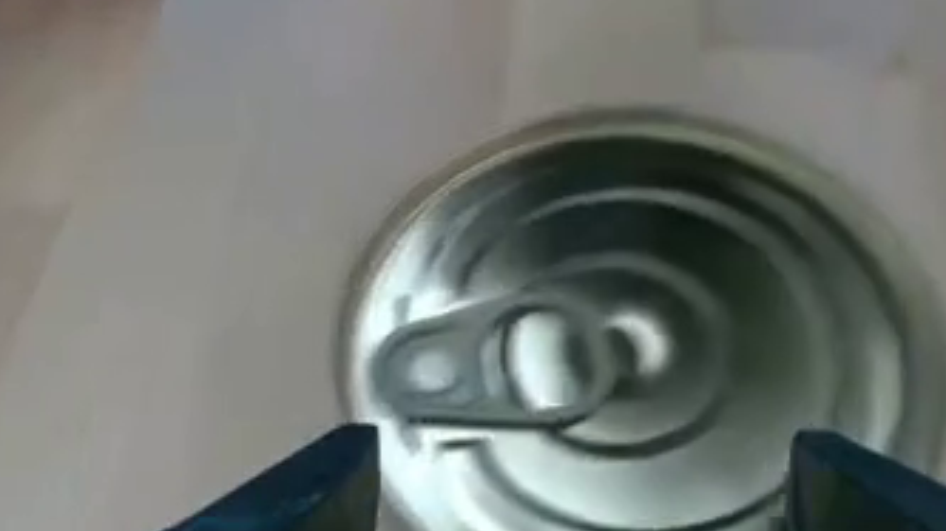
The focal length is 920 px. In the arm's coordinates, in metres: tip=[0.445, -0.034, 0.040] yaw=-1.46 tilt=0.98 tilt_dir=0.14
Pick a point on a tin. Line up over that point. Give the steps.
Tin: pixel (651, 404)
Where the gripper would land: (586, 503)
Error right in the image ≈ 0.009 m
Error up in the image ≈ 0.013 m
Image right, in the arm's axes = (cos(yaw), sin(yaw)) = (cos(-1.46), sin(-1.46)) = (0.111, -0.994)
Image up, in the arm's axes = (-sin(yaw), cos(yaw)) = (0.994, 0.111)
Move = error right · image right + error up · image up = 0.009 · (0.111, -0.994) + 0.013 · (0.994, 0.111) = (0.014, -0.008) m
Goal = tip + move = (0.445, -0.034) + (0.014, -0.008) = (0.459, -0.042) m
Length of the move = √(0.014² + (-0.008)²) = 0.016 m
Already lined up (within 0.02 m)? 0.016 < 0.02, so yes
